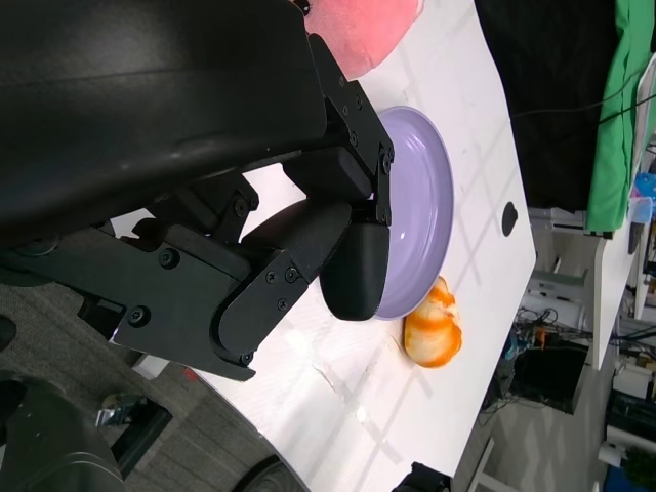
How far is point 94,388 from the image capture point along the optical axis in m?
0.941

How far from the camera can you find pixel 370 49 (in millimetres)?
259

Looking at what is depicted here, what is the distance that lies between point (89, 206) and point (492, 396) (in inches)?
64.72

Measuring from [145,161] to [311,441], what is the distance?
0.373 meters

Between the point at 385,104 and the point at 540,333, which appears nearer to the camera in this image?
the point at 385,104

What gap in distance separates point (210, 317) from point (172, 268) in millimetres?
15

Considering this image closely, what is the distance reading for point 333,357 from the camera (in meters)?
0.389

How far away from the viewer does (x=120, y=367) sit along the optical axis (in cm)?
97.9

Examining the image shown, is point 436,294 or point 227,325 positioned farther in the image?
point 436,294

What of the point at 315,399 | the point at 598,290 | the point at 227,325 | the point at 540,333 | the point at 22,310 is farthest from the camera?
the point at 540,333

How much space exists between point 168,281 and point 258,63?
47 mm

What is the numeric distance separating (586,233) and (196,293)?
1.148m

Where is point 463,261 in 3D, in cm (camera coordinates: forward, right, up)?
(58.4, 18.7, -2.3)

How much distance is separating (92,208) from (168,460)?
1268 millimetres

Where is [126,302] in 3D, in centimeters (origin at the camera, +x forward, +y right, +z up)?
(7.7, -4.0, -1.1)

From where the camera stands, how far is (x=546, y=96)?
0.835 meters

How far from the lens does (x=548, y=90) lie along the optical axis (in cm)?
82.5

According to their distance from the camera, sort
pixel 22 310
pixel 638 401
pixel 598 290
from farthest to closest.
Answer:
1. pixel 638 401
2. pixel 598 290
3. pixel 22 310

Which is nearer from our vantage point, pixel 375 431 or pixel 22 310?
pixel 375 431

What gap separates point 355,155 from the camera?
0.421 feet

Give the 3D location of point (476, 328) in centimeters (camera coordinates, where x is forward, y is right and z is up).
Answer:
(65.0, 22.8, -13.2)

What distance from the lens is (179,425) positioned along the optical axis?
1.113 meters

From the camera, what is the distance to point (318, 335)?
0.368 m
